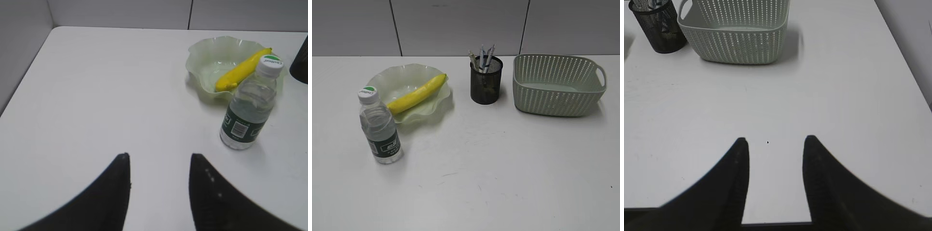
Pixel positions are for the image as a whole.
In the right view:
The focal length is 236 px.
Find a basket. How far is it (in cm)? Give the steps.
Position in the image: (737, 34)
Opposite edges: (683, 32), (785, 32)
Apparent size = 785 - 683 = 102 px
Physical size ~ 18.2 cm
Distance = focal length * physical size / apparent size = 236 * 18.2 / 102 = 42.1 cm
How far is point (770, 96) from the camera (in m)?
0.425
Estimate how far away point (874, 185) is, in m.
0.324
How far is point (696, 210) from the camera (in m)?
0.062
